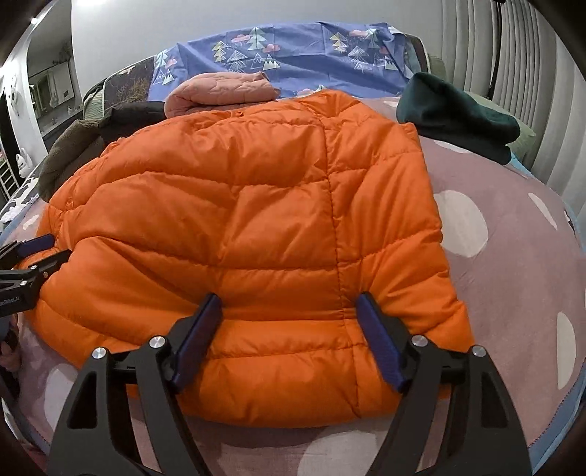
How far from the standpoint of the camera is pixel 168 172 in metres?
0.118

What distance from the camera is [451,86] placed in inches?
9.23

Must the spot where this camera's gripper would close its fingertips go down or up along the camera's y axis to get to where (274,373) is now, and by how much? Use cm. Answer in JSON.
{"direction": "down", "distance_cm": 2.0}

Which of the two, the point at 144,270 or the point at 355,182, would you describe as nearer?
the point at 144,270

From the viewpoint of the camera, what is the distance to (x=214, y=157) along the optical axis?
4.91 inches

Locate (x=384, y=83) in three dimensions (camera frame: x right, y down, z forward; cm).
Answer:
(45.3, -75.2, 81.5)

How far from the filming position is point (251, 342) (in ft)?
0.306

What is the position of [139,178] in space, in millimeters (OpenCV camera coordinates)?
(-92, -37, 111)

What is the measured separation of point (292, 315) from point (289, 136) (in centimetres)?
10.7

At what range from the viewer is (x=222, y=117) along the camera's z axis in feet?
0.535

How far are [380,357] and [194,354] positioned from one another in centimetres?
7.5

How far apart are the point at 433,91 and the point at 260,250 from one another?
39.4 centimetres

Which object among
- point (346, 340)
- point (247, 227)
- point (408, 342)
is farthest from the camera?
point (247, 227)

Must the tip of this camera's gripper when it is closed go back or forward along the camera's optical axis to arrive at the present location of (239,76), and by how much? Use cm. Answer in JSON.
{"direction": "forward", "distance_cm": 24.4}

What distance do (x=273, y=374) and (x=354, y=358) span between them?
36 mm

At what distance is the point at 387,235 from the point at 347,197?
0.100 ft

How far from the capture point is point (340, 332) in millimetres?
99

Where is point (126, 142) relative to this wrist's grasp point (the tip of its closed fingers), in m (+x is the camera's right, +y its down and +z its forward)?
(-0.135, -0.116, 0.005)

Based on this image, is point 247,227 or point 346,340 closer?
point 346,340

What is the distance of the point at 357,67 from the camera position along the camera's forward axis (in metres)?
0.806

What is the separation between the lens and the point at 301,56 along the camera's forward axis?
81.4 cm

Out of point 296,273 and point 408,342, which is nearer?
point 408,342

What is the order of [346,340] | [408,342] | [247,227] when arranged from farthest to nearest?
[247,227], [346,340], [408,342]

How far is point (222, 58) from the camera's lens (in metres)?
0.830

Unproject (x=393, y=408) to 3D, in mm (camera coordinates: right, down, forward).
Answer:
(46, 75, 71)

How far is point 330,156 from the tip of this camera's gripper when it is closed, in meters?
0.090

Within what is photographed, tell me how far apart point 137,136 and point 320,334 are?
0.636 feet
